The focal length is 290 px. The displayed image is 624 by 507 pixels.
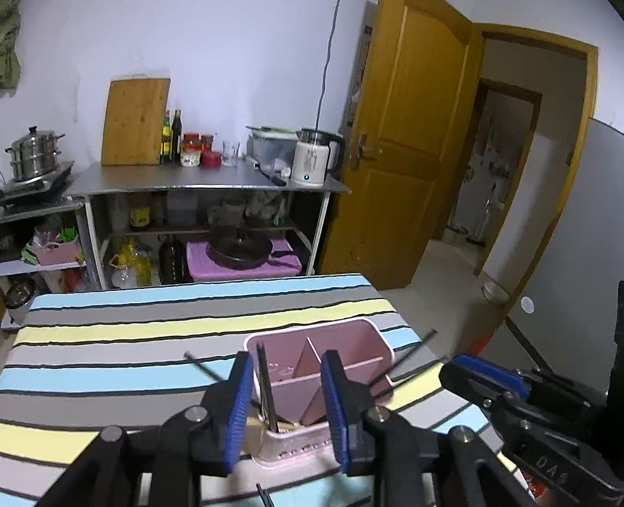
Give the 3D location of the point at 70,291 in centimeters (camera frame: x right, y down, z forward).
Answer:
(-121.7, 15.9, 105.8)

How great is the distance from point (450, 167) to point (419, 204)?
33.8cm

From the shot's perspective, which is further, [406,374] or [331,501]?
[406,374]

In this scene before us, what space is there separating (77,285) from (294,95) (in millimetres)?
1482

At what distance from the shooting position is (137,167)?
1099 millimetres

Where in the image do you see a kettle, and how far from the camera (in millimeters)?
(313, 157), 1121 millimeters

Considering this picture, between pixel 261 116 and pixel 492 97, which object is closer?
pixel 261 116

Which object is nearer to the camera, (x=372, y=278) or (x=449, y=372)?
(x=449, y=372)

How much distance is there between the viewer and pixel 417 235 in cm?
180.8

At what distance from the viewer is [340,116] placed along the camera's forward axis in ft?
5.042

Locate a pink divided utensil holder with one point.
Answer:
(338, 345)

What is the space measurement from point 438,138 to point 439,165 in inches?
6.84

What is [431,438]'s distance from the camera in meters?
0.064

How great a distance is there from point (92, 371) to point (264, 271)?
1.011m

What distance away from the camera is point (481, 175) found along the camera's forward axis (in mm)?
3099

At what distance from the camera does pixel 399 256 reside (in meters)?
1.839

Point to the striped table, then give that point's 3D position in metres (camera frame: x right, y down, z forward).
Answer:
[104,338], at (-0.323, 0.126, 0.345)

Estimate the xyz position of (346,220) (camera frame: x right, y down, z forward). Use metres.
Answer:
(0.181, -0.173, 1.492)

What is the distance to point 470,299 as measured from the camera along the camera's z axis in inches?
84.37

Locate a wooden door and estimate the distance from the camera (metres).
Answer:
[411,129], 1.351 metres

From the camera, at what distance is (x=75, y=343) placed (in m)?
0.316
